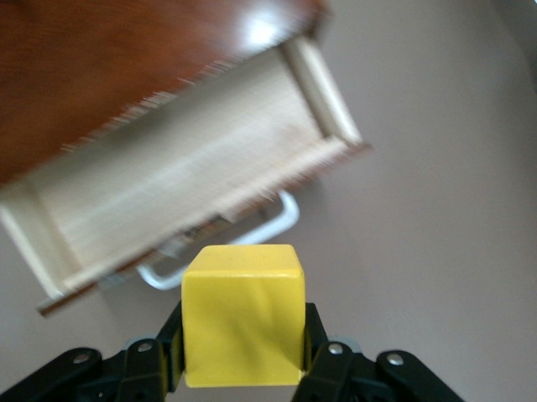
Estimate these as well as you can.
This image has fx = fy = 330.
If a lamp at the camera lit two equally pale objects, which would get less light, the white U-shaped handle or the yellow block seen at [243, 301]?

the white U-shaped handle

Pulled directly away from the camera, would the yellow block seen at [243, 301] lead the way ahead of the white U-shaped handle?

no

